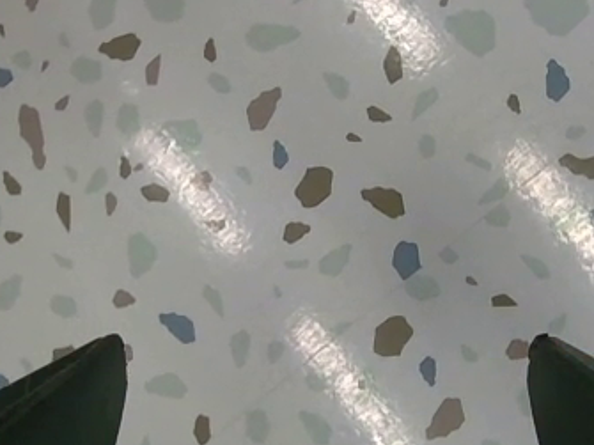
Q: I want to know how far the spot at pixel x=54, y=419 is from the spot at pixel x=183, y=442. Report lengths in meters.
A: It's about 0.215 meters.
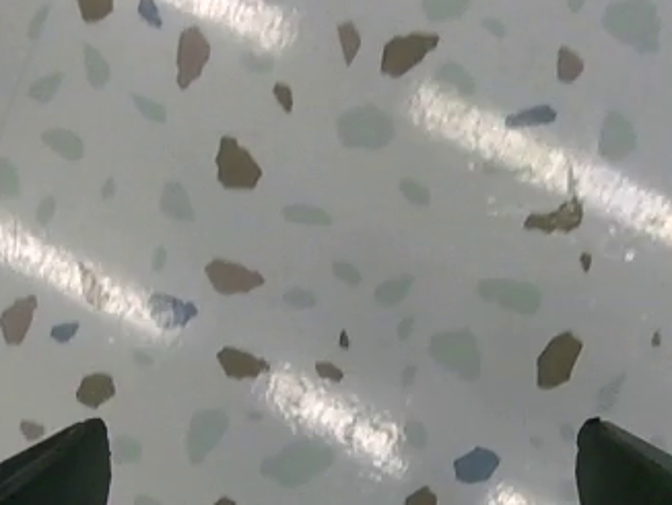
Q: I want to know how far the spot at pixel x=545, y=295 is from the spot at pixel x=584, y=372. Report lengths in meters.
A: It's about 0.029 meters.
